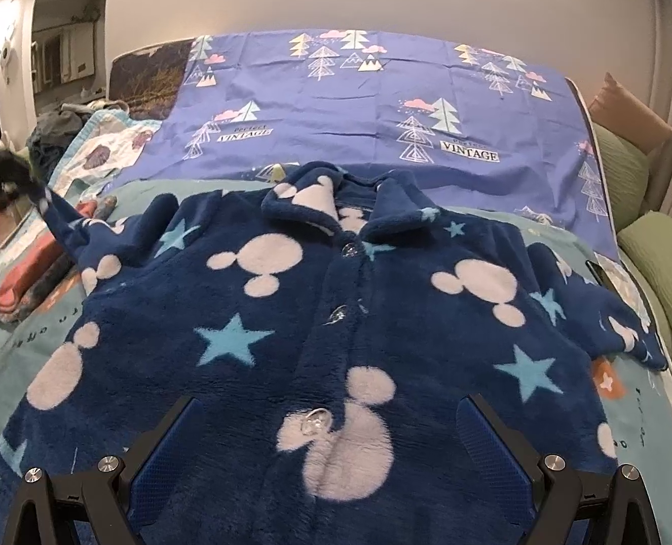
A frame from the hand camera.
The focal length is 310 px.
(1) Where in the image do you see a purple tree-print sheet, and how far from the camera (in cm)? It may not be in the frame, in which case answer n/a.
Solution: [380, 104], 77 cm
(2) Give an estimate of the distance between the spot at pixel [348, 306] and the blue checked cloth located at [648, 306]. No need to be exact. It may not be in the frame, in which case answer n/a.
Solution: n/a
